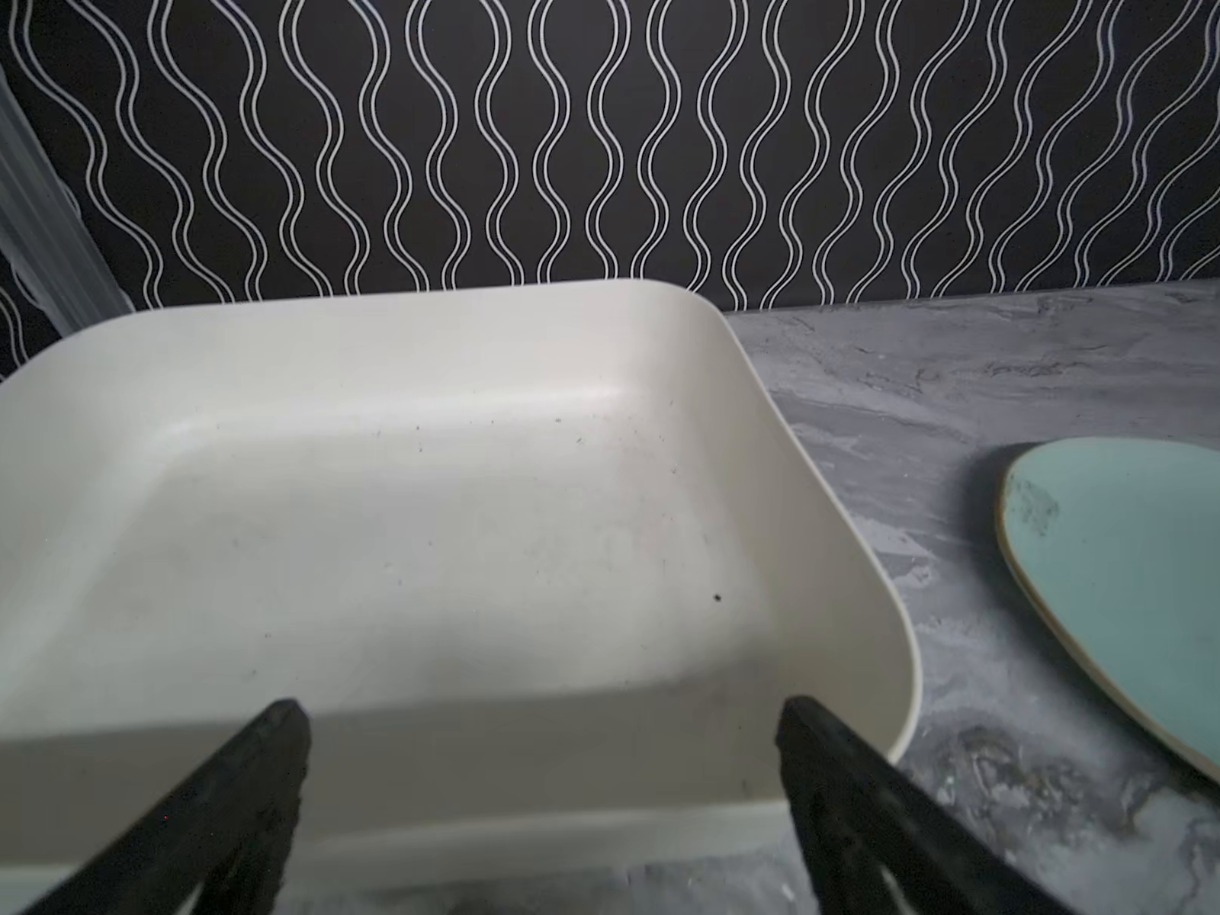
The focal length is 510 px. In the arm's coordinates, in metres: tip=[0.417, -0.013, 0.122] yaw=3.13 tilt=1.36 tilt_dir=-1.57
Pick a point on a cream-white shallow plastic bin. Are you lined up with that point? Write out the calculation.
Cream-white shallow plastic bin: at (479, 519)
Going straight down, the gripper lands at: (563, 888)
Error right in the picture ~ -0.039 m
Error up in the picture ~ 0.143 m
Picture right, in the arm's axes = (cos(yaw), sin(yaw)) = (cos(3.13), sin(3.13)) = (-1.000, 0.012)
Picture up, in the arm's axes = (-sin(yaw), cos(yaw)) = (-0.012, -1.000)
Move = error right * picture right + error up * picture up = -0.039 * (-1.000, 0.012) + 0.143 * (-0.012, -1.000) = (0.037, -0.143) m
New position = tip + move = (0.417, -0.013) + (0.037, -0.143) = (0.454, -0.156) m
Length of the move = sqrt(0.037**2 + (-0.143)**2) = 0.148 m
Lined up (within 0.02 m)? 0.148 >= 0.02, so no
